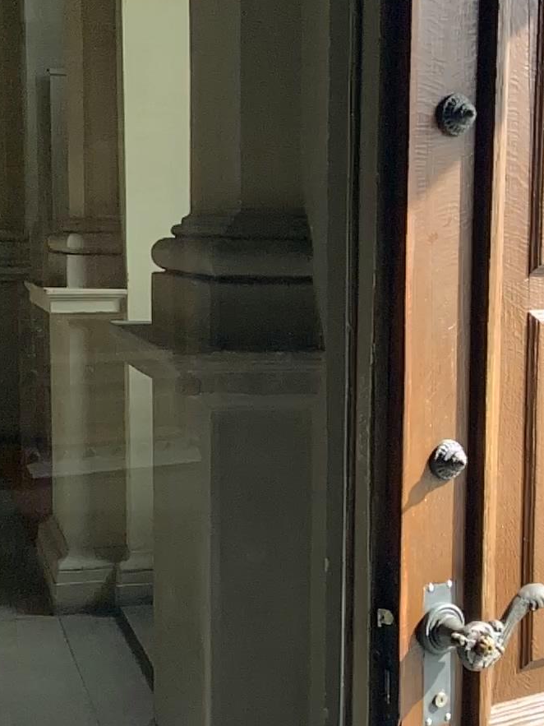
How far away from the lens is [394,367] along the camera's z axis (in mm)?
1958

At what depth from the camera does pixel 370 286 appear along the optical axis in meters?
1.95

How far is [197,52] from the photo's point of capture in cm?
323

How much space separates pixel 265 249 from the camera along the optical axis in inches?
111

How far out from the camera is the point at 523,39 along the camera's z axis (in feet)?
6.56

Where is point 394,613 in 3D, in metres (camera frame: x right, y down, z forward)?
(0.19, 0.38, 1.99)

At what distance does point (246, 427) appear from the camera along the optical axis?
2.88 meters

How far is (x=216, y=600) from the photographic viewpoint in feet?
9.76

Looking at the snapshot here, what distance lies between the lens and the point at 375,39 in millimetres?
1907

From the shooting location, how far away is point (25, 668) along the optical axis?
4.66 metres

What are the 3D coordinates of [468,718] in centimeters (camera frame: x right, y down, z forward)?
(31, 56, 205)
